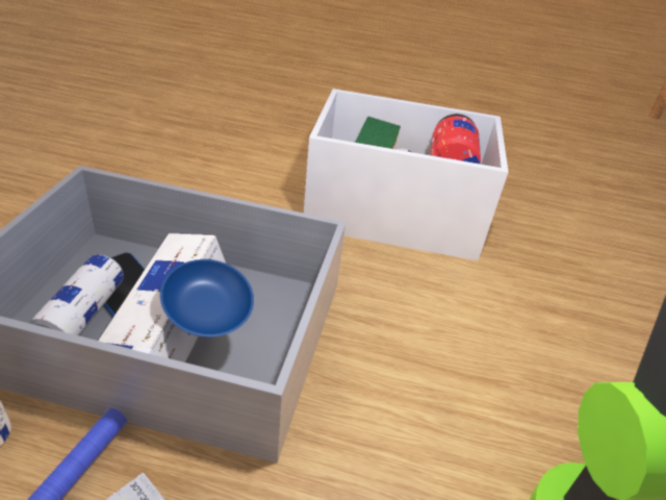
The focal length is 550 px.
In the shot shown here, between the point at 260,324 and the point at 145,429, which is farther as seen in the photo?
the point at 260,324

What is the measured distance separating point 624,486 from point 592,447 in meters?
0.047

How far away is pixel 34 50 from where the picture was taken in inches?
56.40

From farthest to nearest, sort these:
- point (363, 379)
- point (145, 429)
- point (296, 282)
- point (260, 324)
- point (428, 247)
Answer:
point (428, 247), point (296, 282), point (260, 324), point (363, 379), point (145, 429)

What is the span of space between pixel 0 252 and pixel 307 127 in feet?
2.368

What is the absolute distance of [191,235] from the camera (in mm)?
731

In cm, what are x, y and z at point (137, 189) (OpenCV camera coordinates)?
(-28.2, -8.8, 79.4)

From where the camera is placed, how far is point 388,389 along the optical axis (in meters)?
0.692

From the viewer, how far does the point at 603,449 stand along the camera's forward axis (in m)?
0.465

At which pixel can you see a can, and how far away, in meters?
(81, 296), 0.684 meters

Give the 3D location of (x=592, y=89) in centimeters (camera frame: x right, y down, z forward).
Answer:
(76.1, -47.1, 161.2)

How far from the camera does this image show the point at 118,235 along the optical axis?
860 mm

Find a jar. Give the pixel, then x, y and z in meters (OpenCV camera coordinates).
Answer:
(456, 140), at (0.191, -0.170, 0.850)

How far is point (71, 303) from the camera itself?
0.671 metres

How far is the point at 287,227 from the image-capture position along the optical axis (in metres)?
0.775

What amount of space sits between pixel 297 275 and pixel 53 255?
0.344 meters

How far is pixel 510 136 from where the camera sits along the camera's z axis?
1.303m

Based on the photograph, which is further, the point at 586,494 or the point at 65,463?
the point at 65,463

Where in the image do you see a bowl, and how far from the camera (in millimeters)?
(206, 298), 656 millimeters

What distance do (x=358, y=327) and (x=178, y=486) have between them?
312mm
